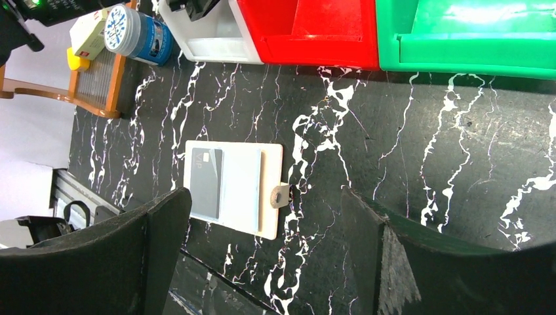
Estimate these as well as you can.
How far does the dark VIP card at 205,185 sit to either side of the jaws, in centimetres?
8.3 cm left
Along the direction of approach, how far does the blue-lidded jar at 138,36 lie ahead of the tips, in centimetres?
around 29.2 cm
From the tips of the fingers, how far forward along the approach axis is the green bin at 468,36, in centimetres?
around 9.1 cm
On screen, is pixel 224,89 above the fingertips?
yes
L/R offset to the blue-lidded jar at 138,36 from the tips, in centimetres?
17.8 cm left
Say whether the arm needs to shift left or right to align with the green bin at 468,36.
right
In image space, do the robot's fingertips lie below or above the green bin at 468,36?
below
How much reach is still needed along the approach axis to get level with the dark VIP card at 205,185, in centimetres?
around 12.7 cm
